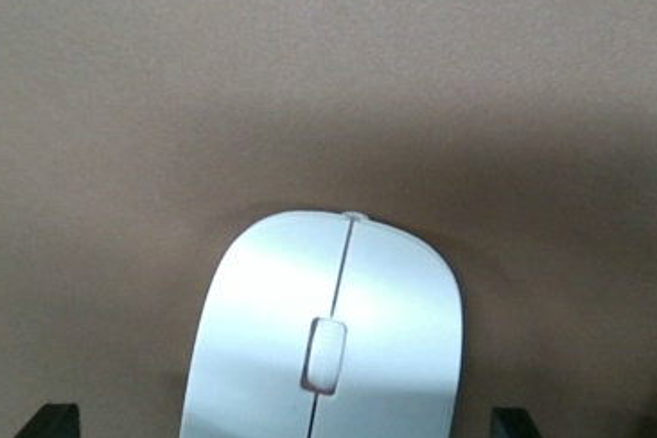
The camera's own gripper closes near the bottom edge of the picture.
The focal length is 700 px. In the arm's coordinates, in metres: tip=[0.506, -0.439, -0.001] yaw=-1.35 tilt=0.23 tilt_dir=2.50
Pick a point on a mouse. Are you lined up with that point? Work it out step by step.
Mouse: pixel (320, 397)
Spot straight below the gripper: (286, 423)
Gap right in the picture: about 0.010 m
Gap up in the picture: about 0.014 m
Picture right, in the arm's axes = (cos(yaw), sin(yaw)) = (cos(-1.35), sin(-1.35)) = (0.219, -0.976)
Picture up, in the arm's axes = (-sin(yaw), cos(yaw)) = (0.976, 0.219)
Move = gap right * picture right + gap up * picture up = 0.010 * (0.219, -0.976) + 0.014 * (0.976, 0.219) = (0.016, -0.007) m
Goal = tip + move = (0.506, -0.439) + (0.016, -0.007) = (0.522, -0.446) m
Distance to move = sqrt(0.016^2 + (-0.007)^2) = 0.017 m
Lined up (within 0.02 m)? 0.017 < 0.02, so yes
